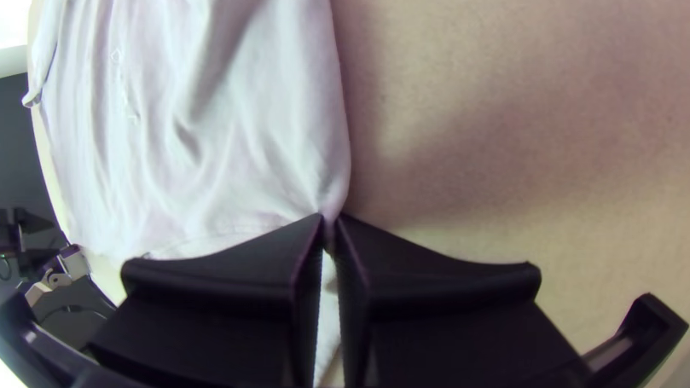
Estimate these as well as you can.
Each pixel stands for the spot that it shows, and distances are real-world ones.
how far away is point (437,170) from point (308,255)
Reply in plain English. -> About 5.2cm apart.
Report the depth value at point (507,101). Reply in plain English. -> It's roughly 7.6cm from the lens.
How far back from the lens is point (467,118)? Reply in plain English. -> It's about 8.3cm away.
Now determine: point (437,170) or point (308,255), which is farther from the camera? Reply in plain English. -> Point (437,170), I'd say.
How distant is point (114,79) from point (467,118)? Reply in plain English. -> Close to 21.8cm.
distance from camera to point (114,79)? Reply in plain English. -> 14.8cm from the camera.
